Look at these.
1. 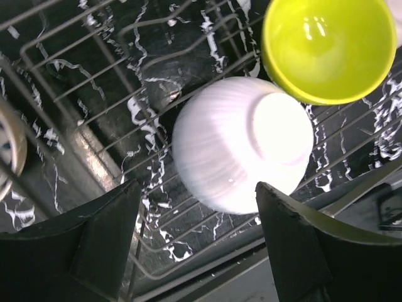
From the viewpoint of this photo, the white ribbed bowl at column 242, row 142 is 16.0 cm away.
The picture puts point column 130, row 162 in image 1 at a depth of 26.4 cm.
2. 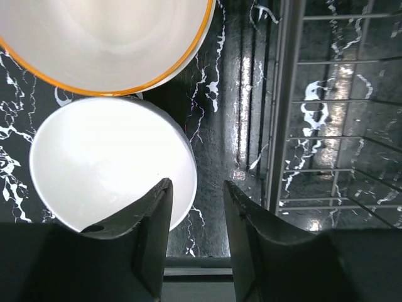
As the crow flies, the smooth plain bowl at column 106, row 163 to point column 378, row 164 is 26.3 cm.
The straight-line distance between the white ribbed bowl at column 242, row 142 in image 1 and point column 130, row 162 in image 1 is 14.8 cm.
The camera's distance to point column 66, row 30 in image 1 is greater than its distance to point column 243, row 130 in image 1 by 6.5 cm.
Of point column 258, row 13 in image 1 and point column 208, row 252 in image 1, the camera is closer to point column 258, row 13 in image 1.
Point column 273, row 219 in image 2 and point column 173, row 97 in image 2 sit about 15.5 cm from each other.
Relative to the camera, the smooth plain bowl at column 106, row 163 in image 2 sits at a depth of 22.2 cm.
